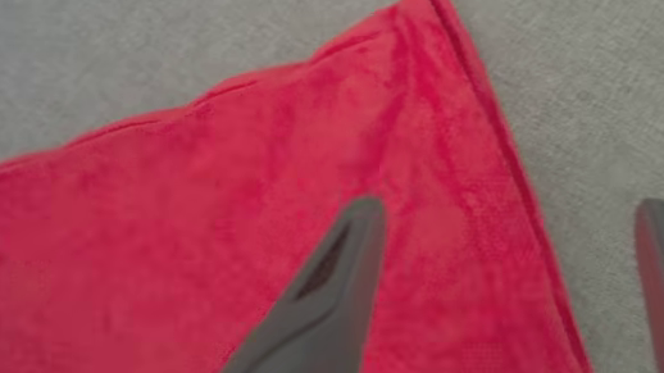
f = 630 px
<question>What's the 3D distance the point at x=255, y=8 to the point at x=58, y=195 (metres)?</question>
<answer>0.089 m.</answer>
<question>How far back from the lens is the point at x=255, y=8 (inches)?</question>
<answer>9.5 in.</answer>
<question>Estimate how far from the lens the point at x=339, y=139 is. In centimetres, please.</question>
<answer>21.6 cm.</answer>
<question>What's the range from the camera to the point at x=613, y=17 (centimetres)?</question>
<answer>20.6 cm.</answer>
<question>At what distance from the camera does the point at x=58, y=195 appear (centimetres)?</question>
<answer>23.6 cm.</answer>
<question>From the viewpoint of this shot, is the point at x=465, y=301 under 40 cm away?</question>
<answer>Yes.</answer>
